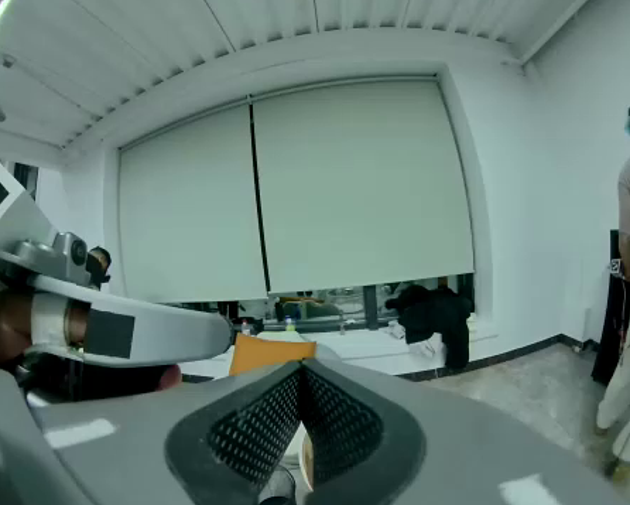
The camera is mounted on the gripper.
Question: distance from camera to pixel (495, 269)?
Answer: It's about 130.6 centimetres away.

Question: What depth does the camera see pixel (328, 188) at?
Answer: The camera is 162.0 centimetres from pixel (328, 188).

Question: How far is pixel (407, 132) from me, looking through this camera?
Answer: It's roughly 153.2 centimetres from the lens.

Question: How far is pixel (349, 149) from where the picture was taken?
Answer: About 159.1 centimetres.

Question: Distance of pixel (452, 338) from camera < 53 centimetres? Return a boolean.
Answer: False

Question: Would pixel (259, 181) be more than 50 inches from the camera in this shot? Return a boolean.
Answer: True

